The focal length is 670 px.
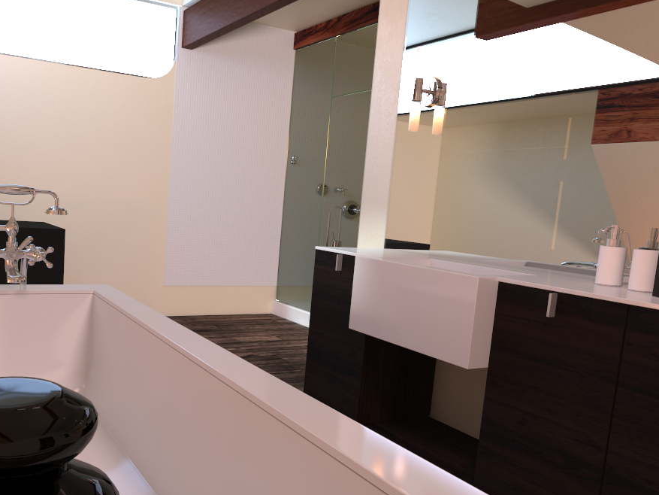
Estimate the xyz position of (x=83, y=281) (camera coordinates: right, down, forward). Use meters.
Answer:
(-1.94, 0.27, 5.21)

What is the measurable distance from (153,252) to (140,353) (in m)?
3.73

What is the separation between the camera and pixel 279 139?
5993 mm

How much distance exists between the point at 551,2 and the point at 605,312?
3.89 ft

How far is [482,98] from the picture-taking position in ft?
8.29

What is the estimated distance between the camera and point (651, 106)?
6.40 ft

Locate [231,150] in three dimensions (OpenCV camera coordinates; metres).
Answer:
(-0.84, -0.83, 5.76)

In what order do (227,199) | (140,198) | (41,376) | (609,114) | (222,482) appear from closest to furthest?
(222,482) < (609,114) < (41,376) < (140,198) < (227,199)

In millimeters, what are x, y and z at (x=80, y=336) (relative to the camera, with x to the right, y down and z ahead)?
(-898, 321, 2375)

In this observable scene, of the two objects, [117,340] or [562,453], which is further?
[117,340]

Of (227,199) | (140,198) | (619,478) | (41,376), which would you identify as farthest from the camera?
(227,199)

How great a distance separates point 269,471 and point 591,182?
1439 mm

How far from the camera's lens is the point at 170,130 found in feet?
17.9

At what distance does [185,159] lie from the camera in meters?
5.55

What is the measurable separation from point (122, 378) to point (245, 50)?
4295mm

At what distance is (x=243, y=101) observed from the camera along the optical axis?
5.79 metres

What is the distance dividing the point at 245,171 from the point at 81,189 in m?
1.39

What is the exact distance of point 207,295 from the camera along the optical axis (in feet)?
18.9

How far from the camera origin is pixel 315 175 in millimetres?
5596

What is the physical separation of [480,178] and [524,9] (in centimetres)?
60

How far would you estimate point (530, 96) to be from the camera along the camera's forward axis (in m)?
2.33

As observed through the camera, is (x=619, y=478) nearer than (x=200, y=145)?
Yes

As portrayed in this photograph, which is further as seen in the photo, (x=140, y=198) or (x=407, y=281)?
(x=140, y=198)
